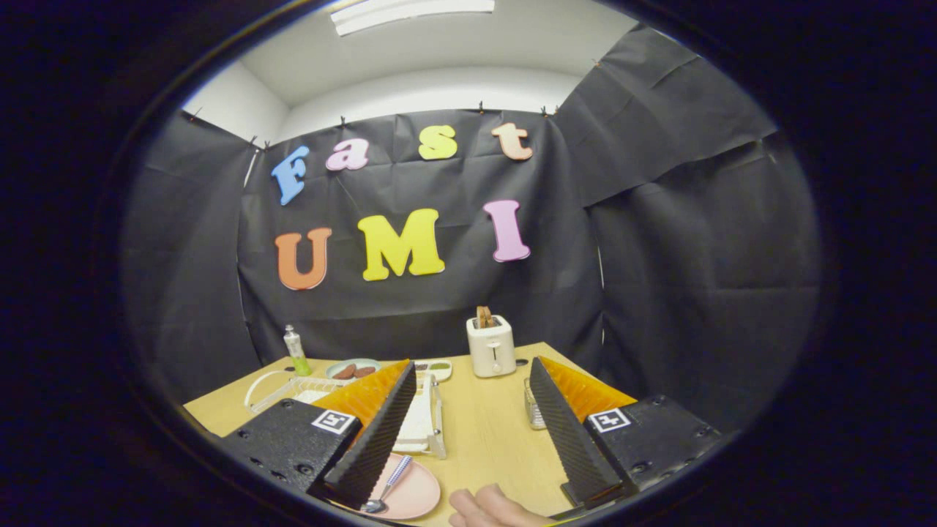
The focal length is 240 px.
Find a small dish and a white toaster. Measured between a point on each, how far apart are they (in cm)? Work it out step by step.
Small dish: at (435, 367), depth ≈ 67.4 cm
White toaster: at (490, 345), depth ≈ 60.5 cm
Difference across the image ≈ 20.3 cm
Depth difference = 67.4 − 60.5 = 6.9 cm
Distance = √(difference across the image² + depth difference²) = √(20.3² + 6.9²) = 21.4 cm
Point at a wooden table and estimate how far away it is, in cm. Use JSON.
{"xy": [483, 439], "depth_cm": 31.5}
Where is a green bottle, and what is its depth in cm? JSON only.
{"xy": [297, 353], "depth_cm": 59.4}
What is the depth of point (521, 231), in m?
0.996
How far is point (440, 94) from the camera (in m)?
0.993
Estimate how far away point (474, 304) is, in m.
0.957
